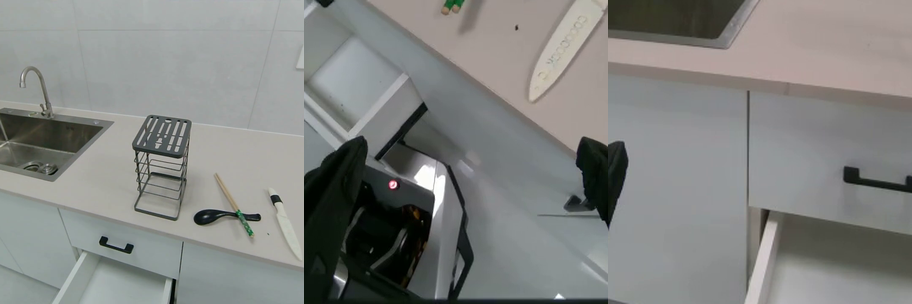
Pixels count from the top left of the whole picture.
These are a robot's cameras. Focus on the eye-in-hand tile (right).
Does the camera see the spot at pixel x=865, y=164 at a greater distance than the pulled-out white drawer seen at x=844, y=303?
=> no
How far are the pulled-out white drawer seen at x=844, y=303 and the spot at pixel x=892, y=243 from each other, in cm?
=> Looks like 17.6 centimeters.
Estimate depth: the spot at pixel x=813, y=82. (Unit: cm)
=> 46.5 centimeters, roughly.
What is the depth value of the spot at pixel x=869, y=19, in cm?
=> Approximately 63.7 centimeters.
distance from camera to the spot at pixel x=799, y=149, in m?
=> 0.539 meters, roughly.
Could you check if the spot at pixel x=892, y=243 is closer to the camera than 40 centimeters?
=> no
